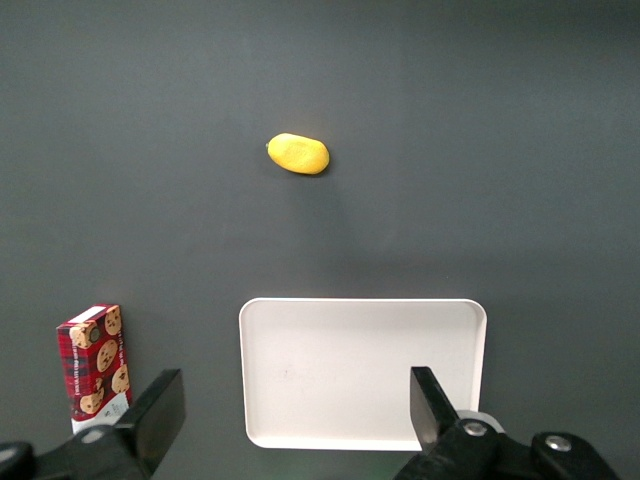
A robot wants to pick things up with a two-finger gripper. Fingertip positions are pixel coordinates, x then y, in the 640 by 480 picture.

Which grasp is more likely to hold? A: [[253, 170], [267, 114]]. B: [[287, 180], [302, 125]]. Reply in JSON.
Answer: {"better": "B", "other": "misses"}

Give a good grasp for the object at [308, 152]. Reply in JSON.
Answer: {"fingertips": [[293, 178], [304, 130]]}

